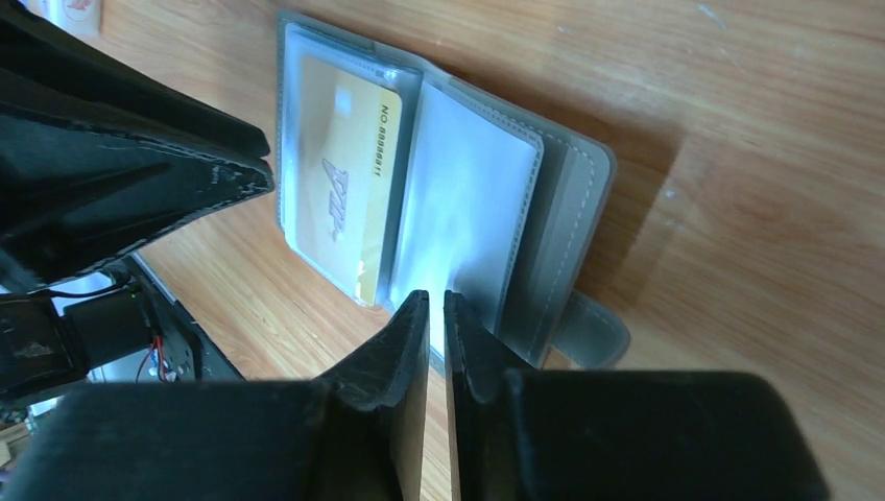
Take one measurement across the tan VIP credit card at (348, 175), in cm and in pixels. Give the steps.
True size ≈ 8.5 cm
Endpoints: (345, 289), (351, 74)
Size in pixels = sqrt((351 - 345)^2 + (289 - 74)^2) = 215 px
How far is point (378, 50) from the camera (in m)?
0.15
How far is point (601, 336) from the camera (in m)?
0.13
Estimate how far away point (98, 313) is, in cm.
39.4
